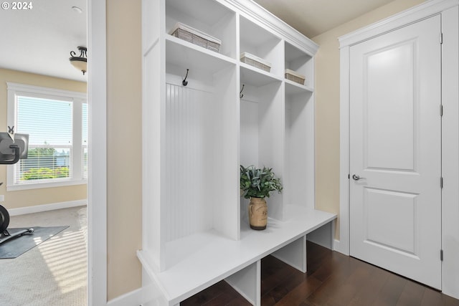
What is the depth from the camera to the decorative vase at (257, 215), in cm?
184.0
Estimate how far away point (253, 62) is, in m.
1.815
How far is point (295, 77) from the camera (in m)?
2.229
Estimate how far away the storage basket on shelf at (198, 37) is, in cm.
146.0
